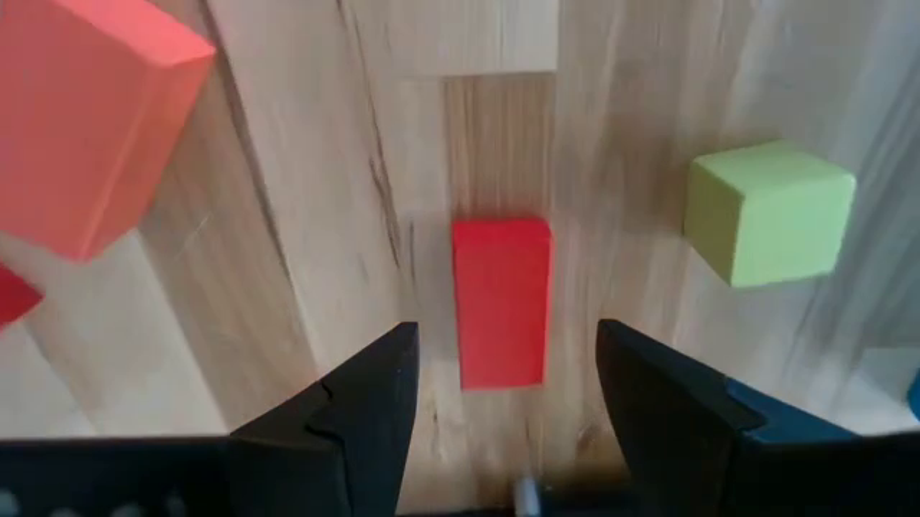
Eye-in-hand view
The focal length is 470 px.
If someone said the deep red bar is nearer the camera than the orange-red block at (86, 117), would they be right or wrong? -> Wrong.
If the gripper slid straight sideways into the orange-red block at (86, 117), which side of the orange-red block at (86, 117), as the camera sees it, would not take the hit, left or right? -> Left.
In a NumPy image array indexed as img[row, col] with row 0 at the top, is the row index of the deep red bar larger than that of the yellow-green cube at (768, 213)? -> Yes.
Suppose the yellow-green cube at (768, 213) and the orange-red block at (86, 117) swapped spots. In the image, which side of the yellow-green cube at (768, 213) would the orange-red block at (86, 117) then be on: right or left? -> Right.
If the aim is to nudge the deep red bar so it ends up further from the yellow-green cube at (768, 213), should the gripper contact the deep red bar on its right or left side from the camera's perspective? -> Right.
